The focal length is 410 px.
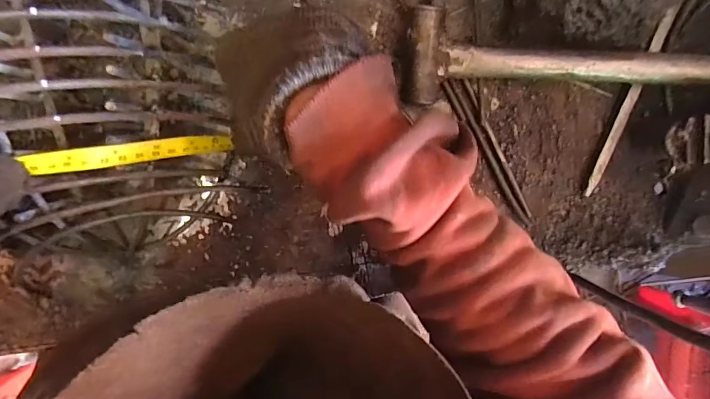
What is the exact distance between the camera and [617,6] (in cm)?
24.8

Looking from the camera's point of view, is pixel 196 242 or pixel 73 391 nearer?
pixel 73 391

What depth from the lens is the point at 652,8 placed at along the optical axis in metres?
0.25

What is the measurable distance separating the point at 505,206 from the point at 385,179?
0.18 metres

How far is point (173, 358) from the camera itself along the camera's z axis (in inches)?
7.11

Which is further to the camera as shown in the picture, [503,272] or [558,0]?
[558,0]

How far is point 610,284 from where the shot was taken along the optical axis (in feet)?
4.04

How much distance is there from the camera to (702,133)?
277mm

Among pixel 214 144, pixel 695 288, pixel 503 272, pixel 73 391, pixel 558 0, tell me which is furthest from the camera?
pixel 695 288

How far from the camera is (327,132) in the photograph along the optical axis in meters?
0.22

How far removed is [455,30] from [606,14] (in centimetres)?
11.4

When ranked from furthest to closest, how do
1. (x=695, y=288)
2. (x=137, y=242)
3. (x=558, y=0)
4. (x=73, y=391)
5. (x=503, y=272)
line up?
(x=695, y=288) > (x=137, y=242) > (x=558, y=0) > (x=503, y=272) > (x=73, y=391)

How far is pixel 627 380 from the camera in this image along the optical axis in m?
0.20

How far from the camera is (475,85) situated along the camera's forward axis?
1.095 feet

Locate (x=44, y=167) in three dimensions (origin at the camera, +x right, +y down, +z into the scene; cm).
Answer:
(-19.0, -2.0, 25.5)

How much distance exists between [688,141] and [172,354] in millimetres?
353

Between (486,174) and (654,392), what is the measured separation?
0.19 metres

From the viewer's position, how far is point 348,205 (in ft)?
0.72

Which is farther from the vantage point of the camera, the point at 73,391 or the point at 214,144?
the point at 214,144

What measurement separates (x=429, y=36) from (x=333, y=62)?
0.11m

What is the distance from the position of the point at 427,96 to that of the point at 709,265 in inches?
19.96

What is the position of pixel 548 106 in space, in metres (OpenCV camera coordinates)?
(0.164, -0.079, 0.339)

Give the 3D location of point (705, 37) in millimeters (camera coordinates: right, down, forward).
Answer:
(282, -131, 319)
